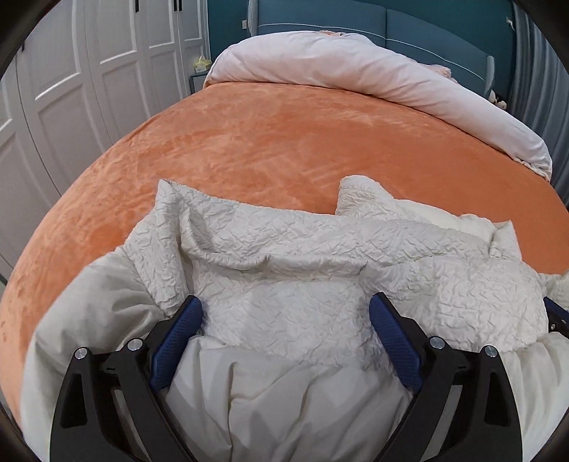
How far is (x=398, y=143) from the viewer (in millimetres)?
345

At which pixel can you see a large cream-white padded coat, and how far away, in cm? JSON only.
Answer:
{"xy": [284, 269], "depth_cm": 12.1}

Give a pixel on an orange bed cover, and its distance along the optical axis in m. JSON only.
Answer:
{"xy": [284, 141], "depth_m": 0.321}

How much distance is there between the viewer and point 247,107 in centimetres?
44.6

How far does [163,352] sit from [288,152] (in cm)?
29.2

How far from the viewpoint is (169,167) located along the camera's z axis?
0.899ft

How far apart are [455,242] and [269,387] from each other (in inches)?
5.18

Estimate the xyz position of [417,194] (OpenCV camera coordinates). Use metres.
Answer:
(0.174, -0.059, 0.248)

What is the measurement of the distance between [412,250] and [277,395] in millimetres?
104

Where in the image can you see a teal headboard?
(408, 25)

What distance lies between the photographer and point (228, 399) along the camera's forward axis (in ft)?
0.22

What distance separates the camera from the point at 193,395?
0.200ft

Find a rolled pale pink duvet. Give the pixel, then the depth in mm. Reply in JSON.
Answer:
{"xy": [373, 82], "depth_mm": 558}

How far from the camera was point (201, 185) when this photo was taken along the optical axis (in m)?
0.24

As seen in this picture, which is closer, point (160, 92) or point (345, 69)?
point (345, 69)

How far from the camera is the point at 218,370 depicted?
0.244 ft

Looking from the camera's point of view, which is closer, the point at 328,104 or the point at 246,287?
the point at 246,287

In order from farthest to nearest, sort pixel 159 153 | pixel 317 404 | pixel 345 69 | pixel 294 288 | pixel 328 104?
pixel 345 69 → pixel 328 104 → pixel 159 153 → pixel 294 288 → pixel 317 404

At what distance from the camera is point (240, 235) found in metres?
0.13

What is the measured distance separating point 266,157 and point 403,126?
0.36 m

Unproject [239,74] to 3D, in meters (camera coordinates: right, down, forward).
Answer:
(-0.172, -0.628, 0.652)
